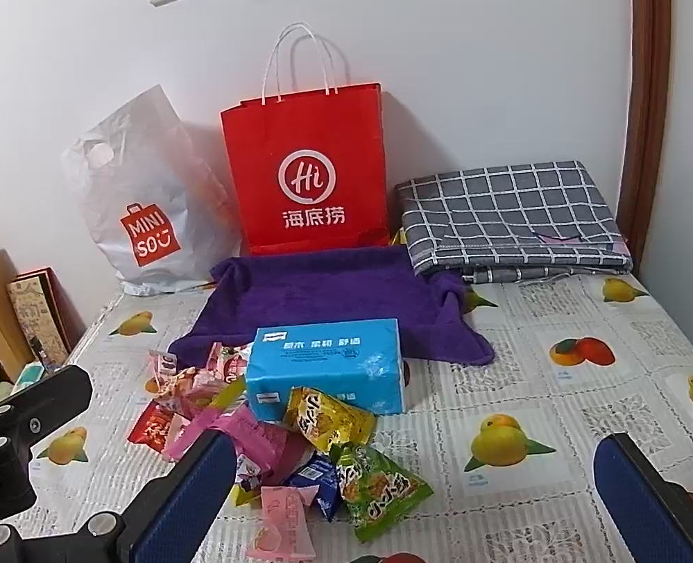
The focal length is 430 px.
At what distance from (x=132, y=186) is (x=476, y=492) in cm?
60.2

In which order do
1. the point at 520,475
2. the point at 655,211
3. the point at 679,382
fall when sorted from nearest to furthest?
the point at 520,475 → the point at 679,382 → the point at 655,211

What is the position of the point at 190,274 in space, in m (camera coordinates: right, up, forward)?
(-0.261, 0.014, 0.680)

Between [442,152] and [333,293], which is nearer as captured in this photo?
[333,293]

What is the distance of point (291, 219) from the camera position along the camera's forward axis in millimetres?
653

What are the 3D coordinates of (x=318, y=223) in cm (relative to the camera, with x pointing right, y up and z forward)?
(-4.3, 8.8, 65.3)

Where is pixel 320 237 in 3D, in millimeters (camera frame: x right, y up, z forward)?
(-42, 69, 663)

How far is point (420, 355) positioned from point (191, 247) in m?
0.40

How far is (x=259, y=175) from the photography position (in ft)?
2.02

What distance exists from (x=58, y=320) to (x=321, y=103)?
2.668 feet

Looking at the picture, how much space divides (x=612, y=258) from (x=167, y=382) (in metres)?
0.62

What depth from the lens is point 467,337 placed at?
0.46m

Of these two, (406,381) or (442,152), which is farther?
(442,152)

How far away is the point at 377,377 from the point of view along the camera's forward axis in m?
0.39

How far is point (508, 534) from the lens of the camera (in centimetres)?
27.4

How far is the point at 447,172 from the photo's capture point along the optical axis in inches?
28.19

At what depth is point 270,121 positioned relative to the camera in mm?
572

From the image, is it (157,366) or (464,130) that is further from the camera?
(464,130)

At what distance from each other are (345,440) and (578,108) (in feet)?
2.18

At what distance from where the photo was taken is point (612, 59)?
1.878ft

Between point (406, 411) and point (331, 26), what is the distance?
1.885 feet

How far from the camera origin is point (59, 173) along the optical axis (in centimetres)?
73.2

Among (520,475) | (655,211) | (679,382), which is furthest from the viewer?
(655,211)
